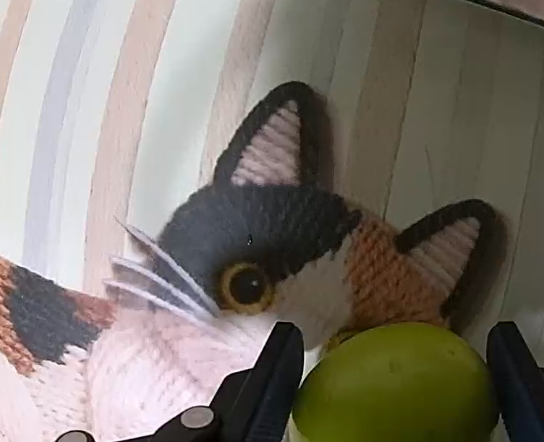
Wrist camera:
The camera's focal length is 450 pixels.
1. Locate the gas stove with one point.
Gas stove not found
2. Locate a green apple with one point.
(395, 424)
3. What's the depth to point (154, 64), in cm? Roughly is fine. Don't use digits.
Fourteen centimetres
